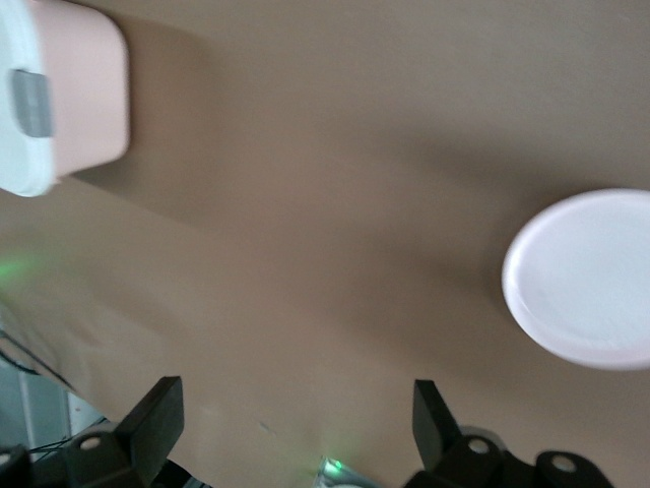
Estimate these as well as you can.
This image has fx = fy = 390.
### At what distance from the camera does the white box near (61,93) appear?
A) 36.2 inches B) 3.6 inches C) 7.8 inches D) 16.8 inches
D

### In this wrist-cam shot, is the pink plate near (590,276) right of the fingers?
A) Yes B) No
A

### Determine the left-right offset of the white box from the fingertips.
A) 10.9 inches left B) 10.9 inches right
A

### How far ahead of the fingertips is the pink plate, measured along the gripper's pointing direction?
A) 9.2 inches B) 4.3 inches C) 13.4 inches D) 6.3 inches
A

### Homework: given the wrist camera view, must the robot's hand move up or down to point directly at the white box?
A) down B) up
B

